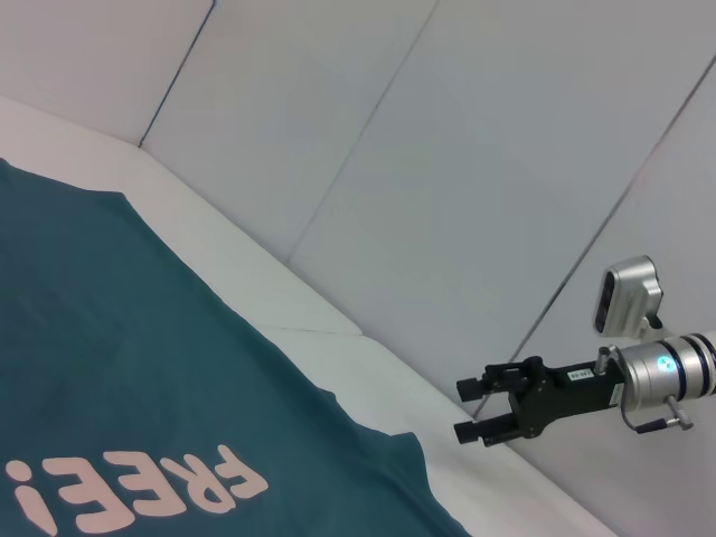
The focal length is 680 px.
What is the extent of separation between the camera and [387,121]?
101.6 cm

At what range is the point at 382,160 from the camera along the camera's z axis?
3.337ft

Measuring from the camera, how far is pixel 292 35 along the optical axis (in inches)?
43.26

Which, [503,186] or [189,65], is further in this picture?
[189,65]

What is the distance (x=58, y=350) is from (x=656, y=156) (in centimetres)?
71.0

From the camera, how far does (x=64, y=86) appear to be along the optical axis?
1.064 m

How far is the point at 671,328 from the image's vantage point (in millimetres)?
816

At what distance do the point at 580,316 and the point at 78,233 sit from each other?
0.597m

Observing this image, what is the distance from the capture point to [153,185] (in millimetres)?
1052

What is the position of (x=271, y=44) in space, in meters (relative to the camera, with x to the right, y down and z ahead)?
(-0.130, -0.374, 1.117)

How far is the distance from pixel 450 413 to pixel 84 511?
0.588 meters

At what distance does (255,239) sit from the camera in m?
1.117

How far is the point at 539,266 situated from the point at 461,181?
0.534ft

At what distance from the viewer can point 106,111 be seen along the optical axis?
3.750ft

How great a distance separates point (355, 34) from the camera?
3.431 feet

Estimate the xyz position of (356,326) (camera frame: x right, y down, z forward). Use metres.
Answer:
(0.008, 0.078, 0.997)

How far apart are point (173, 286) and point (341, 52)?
53.0 cm

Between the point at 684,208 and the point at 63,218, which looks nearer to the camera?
the point at 63,218

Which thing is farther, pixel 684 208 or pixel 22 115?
pixel 22 115

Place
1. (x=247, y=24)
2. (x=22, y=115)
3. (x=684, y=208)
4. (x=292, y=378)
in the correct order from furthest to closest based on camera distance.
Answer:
(x=247, y=24), (x=22, y=115), (x=684, y=208), (x=292, y=378)

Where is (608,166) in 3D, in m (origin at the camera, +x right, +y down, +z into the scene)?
(0.323, -0.135, 0.865)

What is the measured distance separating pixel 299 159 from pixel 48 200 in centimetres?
45.3

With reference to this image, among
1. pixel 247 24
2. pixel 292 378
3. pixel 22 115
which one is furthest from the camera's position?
pixel 247 24
